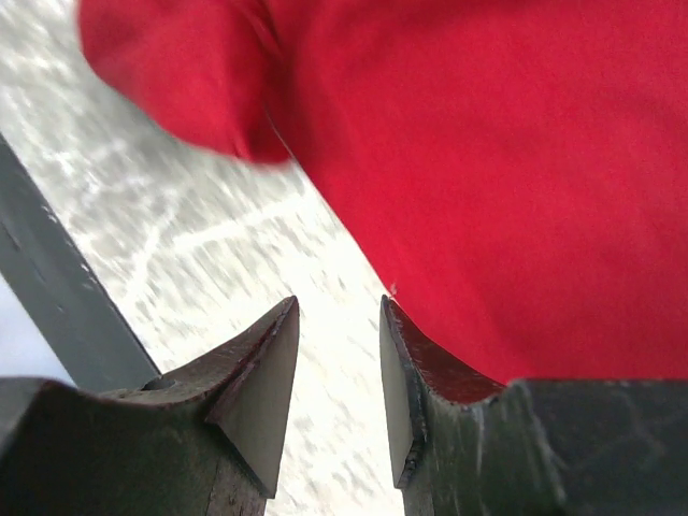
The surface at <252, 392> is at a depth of 8.7 cm.
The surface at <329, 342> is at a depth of 26.5 cm.
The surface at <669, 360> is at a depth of 18.4 cm.
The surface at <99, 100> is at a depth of 30.4 cm.
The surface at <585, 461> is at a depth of 3.0 cm.
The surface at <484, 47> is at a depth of 18.2 cm.
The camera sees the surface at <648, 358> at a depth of 18.7 cm.
